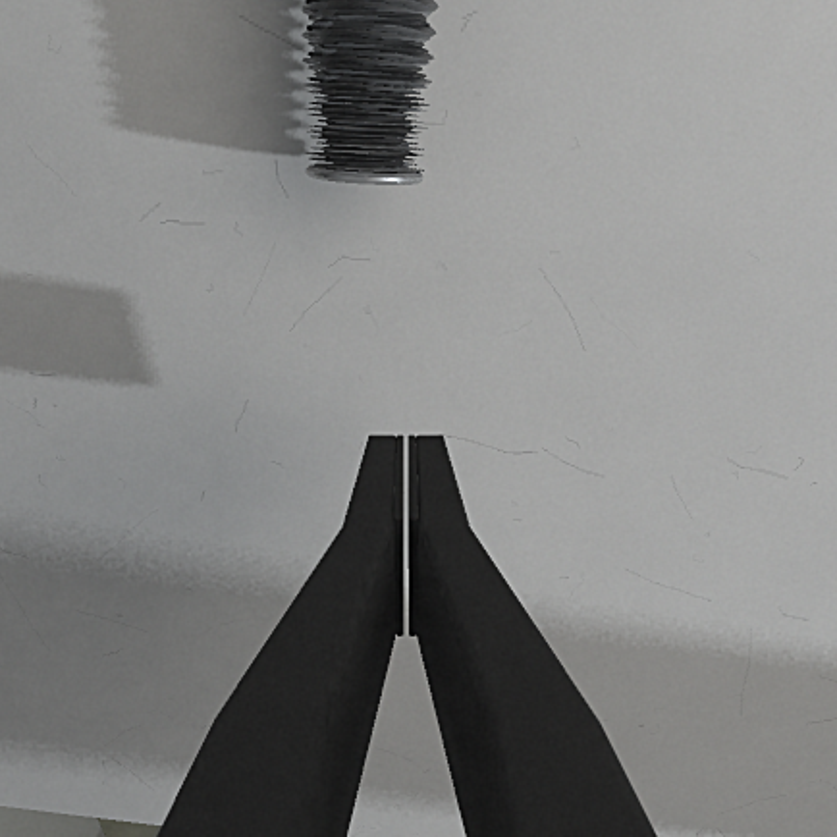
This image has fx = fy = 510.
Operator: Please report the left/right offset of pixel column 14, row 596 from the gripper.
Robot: Left: 12.6 centimetres
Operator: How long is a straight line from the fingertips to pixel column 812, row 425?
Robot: 9.7 centimetres
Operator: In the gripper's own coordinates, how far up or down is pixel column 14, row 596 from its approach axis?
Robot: Down: 8.4 centimetres
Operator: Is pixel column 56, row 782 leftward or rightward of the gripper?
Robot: Left
